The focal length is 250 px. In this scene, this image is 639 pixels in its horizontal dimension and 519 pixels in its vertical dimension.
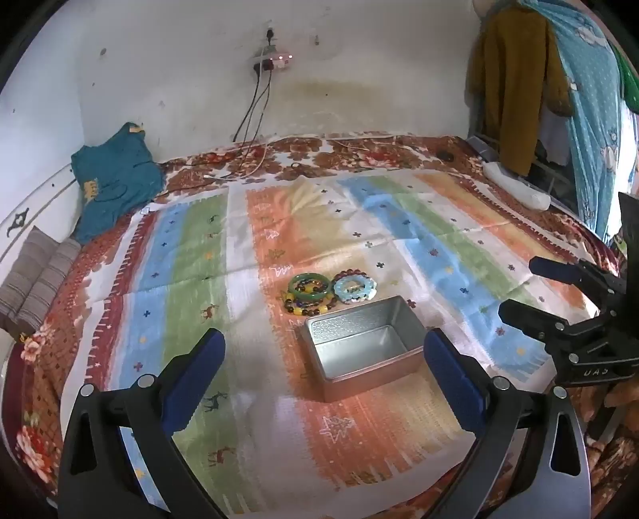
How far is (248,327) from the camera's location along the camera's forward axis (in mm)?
352

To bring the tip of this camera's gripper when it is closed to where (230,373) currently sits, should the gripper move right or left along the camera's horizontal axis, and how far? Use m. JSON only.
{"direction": "left", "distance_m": 0.125}

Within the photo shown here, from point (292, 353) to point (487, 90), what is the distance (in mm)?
1468

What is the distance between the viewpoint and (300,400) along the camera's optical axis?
26.9cm

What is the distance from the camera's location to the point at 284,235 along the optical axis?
0.55m

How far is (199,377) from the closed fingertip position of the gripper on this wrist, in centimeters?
7.1

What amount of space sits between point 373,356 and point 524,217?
2.845 feet

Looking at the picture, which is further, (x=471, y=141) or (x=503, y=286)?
(x=471, y=141)

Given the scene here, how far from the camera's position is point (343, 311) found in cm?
31.1

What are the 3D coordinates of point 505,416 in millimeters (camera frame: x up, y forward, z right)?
(-45, 47, 54)

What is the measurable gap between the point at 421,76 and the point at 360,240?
3.584ft

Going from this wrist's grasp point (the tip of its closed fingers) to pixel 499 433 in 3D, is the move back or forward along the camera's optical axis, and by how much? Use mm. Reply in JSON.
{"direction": "back", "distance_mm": 88}

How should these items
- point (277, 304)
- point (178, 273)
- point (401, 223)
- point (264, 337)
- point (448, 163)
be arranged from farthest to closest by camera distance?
point (448, 163) → point (401, 223) → point (178, 273) → point (277, 304) → point (264, 337)

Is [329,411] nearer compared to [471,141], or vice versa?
[329,411]

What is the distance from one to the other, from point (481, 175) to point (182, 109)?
1436 millimetres

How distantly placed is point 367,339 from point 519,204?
97.3cm

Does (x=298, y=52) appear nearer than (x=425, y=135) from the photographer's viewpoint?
Yes

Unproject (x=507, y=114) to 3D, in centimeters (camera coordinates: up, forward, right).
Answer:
(72.5, 77.4, 89.9)

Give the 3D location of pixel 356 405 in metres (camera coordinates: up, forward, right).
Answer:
(-0.177, 0.266, 0.040)

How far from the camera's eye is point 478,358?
301 mm

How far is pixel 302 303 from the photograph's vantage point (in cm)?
40.4

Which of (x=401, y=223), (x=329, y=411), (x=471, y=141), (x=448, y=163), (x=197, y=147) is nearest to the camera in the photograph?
(x=329, y=411)

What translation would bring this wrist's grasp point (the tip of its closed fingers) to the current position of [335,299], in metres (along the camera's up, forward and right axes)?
(-0.026, 0.285, 0.021)

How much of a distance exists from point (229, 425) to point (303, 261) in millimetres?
322

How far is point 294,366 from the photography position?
1.012 feet

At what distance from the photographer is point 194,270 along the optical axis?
0.45 metres

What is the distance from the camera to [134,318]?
13.55 inches
